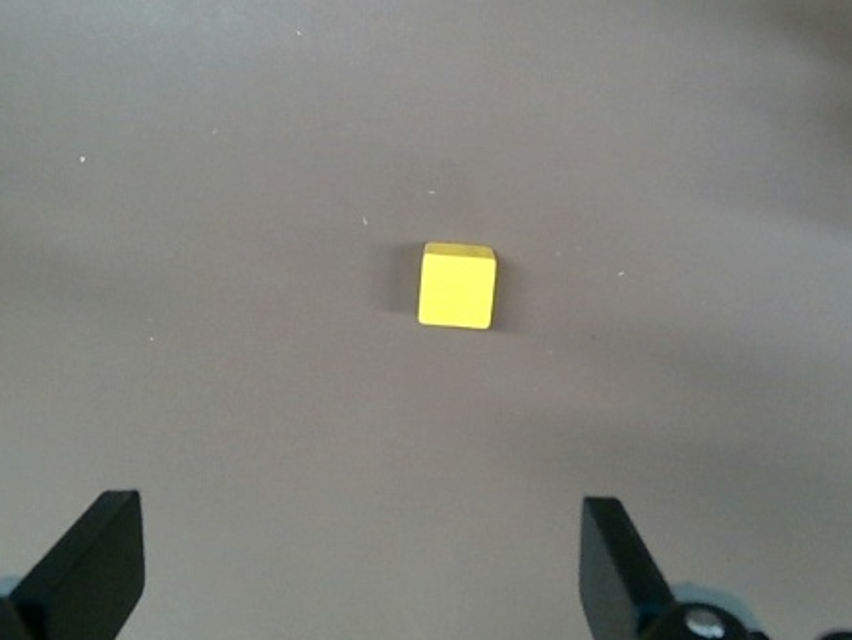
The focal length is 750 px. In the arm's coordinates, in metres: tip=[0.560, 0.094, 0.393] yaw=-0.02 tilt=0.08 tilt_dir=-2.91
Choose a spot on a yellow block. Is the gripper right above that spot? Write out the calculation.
Yellow block: at (458, 273)
Where the gripper would land: (439, 260)
Error right in the picture: about 0.013 m
Error up in the picture: about -0.010 m
Picture right, in the arm's axes = (cos(yaw), sin(yaw)) = (cos(-0.02), sin(-0.02)) = (1.000, -0.020)
Picture up, in the arm's axes = (-sin(yaw), cos(yaw)) = (0.020, 1.000)
Move = error right * picture right + error up * picture up = 0.013 * (1.000, -0.020) + (-0.010) * (0.020, 1.000) = (0.013, -0.010) m
Goal = tip + move = (0.560, 0.094) + (0.013, -0.010) = (0.573, 0.084) m
Distance to move = sqrt(0.013^2 + (-0.010)^2) = 0.016 m
Lined up (within 0.02 m)? 0.016 < 0.02, so yes
